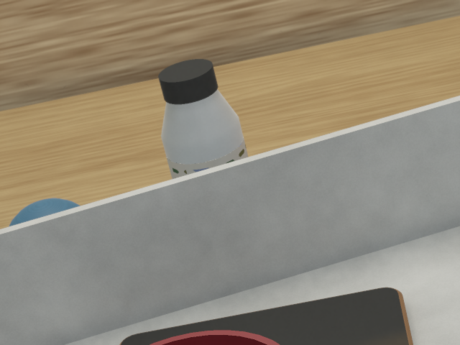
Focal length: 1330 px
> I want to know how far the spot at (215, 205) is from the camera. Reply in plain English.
The spot at (215, 205) sits 688 mm from the camera.
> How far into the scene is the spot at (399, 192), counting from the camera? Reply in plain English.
As far as I can tell, the spot at (399, 192) is 706 mm from the camera.
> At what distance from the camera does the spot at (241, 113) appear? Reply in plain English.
The spot at (241, 113) lies at roughly 934 mm from the camera.
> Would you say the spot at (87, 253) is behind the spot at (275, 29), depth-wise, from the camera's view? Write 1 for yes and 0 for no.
0
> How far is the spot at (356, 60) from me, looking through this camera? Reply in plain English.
The spot at (356, 60) has a depth from the camera of 976 mm.
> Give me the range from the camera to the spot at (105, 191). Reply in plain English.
Relative to the camera, the spot at (105, 191) sits at a depth of 869 mm.
